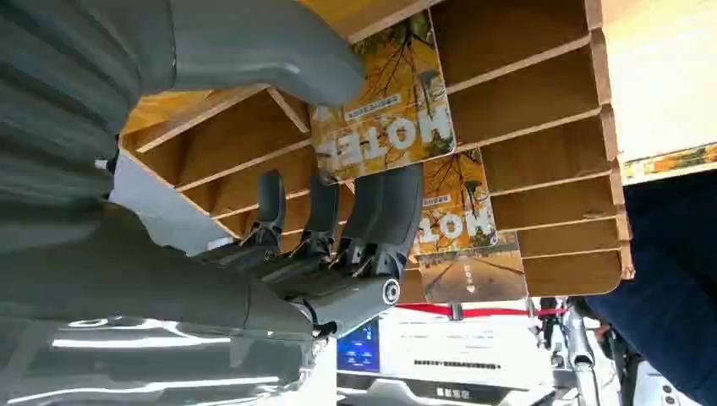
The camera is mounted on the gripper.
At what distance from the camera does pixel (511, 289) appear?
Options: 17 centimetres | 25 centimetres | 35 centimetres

17 centimetres

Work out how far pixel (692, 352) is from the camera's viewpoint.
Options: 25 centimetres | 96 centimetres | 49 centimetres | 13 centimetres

49 centimetres

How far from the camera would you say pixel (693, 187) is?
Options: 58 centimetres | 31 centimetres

58 centimetres

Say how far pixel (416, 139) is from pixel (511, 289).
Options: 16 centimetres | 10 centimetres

10 centimetres

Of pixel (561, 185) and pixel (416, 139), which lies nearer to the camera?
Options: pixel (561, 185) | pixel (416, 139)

pixel (416, 139)

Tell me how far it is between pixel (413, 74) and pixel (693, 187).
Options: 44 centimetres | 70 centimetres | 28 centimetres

70 centimetres

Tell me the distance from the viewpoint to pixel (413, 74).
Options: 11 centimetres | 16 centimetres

11 centimetres

